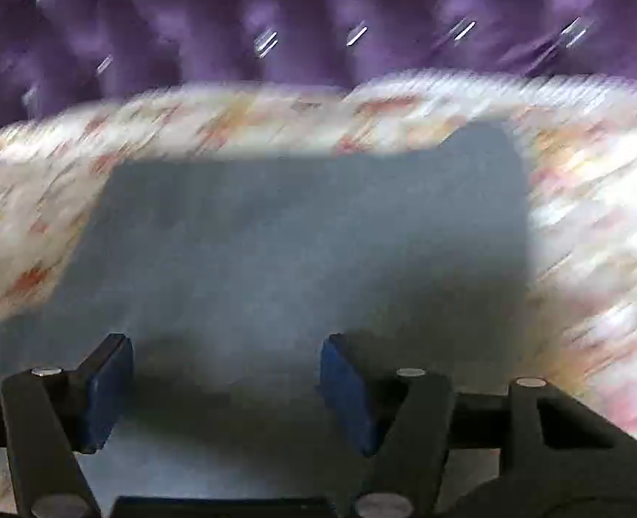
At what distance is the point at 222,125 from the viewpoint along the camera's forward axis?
40.4 centimetres

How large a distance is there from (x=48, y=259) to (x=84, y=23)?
0.32m

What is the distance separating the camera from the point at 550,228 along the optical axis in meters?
0.26

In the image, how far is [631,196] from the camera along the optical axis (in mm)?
268

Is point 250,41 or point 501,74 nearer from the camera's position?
point 501,74

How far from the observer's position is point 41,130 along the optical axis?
47.3 centimetres

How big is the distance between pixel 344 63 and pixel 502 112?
0.16m

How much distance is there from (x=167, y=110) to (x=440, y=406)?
41.1cm

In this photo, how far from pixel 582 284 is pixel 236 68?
381 millimetres

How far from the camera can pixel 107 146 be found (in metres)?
0.42

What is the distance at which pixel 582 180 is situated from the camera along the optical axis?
11.26 inches

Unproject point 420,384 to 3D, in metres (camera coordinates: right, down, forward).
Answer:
(0.018, 0.022, 0.093)

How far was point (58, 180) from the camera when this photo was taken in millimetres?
393

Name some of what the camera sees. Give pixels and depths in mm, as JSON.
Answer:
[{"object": "shared purple tufted velvet headboard", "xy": [291, 25], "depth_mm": 459}]

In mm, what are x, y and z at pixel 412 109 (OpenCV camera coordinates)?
(70, -107, 387)

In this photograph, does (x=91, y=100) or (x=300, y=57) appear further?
(x=91, y=100)

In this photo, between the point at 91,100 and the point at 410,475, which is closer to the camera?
the point at 410,475

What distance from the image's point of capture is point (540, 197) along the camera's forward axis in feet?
0.92
